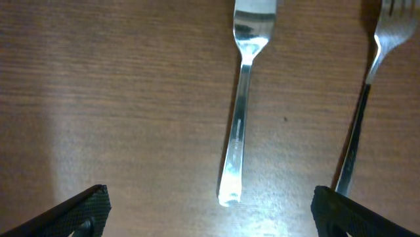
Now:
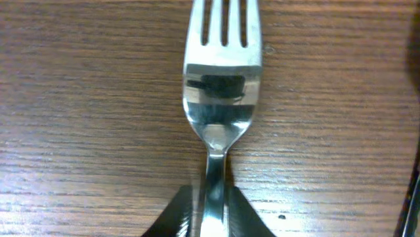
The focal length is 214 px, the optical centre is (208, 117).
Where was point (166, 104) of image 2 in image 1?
[216, 34]
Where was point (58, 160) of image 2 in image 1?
[147, 68]
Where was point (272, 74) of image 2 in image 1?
[281, 18]
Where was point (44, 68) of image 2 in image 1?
[145, 9]
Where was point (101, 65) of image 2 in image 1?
[179, 8]
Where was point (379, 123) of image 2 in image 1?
[343, 52]
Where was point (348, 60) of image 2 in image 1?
[326, 11]
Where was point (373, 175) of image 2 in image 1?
[339, 86]
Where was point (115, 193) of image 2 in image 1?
[180, 92]
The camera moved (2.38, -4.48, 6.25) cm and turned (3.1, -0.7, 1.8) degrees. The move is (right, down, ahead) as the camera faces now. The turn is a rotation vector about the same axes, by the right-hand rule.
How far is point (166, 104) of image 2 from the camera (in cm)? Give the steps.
In image 1: (216, 34)
Lens distortion: small
Without the rotation = (216, 34) rotated by (-3.1, 0.7, -1.8) degrees = (216, 47)
Parallax in y = 47 − 104 = -57 px
Pixels from centre = 47 − 117 = -70 px
Depth = (focal length × move down − pixels from centre × move ahead) ÷ parallax = (214 × (-4.48) − (-70) × 6.25) ÷ (-57) = (-958.72 − (-437.5)) ÷ (-57) = -521.22 ÷ (-57) = 9.1 cm
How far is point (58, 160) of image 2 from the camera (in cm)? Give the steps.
In image 1: (147, 68)
Lens distortion: small
Without the rotation = (147, 68) rotated by (-3.1, 0.7, -1.8) degrees = (149, 82)
Parallax in x = 149 − 58 = 91 px
Pixels from centre = 149 − 208 = -59 px
Depth = (focal length × move right − pixels from centre × move ahead) ÷ parallax = (214 × 2.38 − (-59) × 6.25) ÷ 91 = (509.32 − (-368.75)) ÷ 91 = 878.07 ÷ 91 = 9.6 cm
